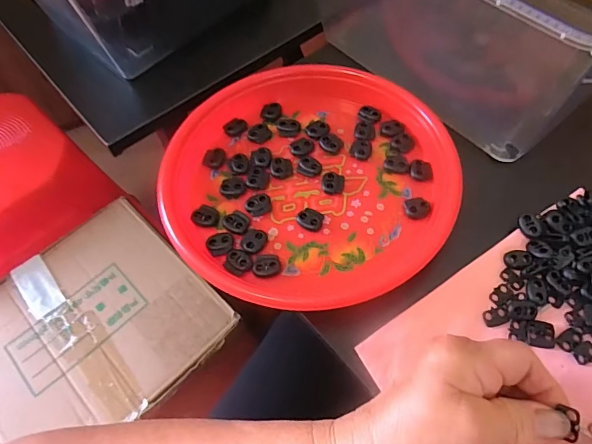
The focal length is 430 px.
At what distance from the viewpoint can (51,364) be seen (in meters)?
0.58

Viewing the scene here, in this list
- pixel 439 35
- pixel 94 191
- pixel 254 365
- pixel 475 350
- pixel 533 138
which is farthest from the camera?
pixel 94 191

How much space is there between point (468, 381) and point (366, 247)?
144 mm

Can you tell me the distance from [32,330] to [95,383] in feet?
0.40

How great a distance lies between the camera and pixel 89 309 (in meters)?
0.61

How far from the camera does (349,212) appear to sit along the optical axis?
357 mm

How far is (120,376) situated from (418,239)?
43.4 centimetres

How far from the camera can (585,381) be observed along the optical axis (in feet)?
0.91

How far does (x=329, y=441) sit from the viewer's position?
228mm

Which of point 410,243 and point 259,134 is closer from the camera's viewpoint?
point 410,243

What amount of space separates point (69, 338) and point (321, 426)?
1.548ft

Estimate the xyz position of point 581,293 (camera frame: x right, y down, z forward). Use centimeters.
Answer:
(20.9, 5.2, 30.4)

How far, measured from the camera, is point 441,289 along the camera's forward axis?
1.031 ft

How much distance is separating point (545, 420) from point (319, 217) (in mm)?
205

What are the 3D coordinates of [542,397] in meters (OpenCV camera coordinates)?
(0.136, 0.096, 0.230)

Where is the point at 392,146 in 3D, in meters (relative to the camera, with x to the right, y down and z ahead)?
(0.088, -0.068, 0.388)

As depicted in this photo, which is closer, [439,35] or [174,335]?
[439,35]

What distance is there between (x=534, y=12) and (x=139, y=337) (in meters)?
0.56

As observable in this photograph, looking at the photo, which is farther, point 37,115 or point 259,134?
point 37,115

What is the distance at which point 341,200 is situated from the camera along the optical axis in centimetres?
36.4

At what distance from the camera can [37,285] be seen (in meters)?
0.63

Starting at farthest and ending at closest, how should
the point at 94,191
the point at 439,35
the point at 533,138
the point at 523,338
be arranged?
1. the point at 94,191
2. the point at 439,35
3. the point at 533,138
4. the point at 523,338

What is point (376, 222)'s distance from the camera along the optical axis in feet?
1.15
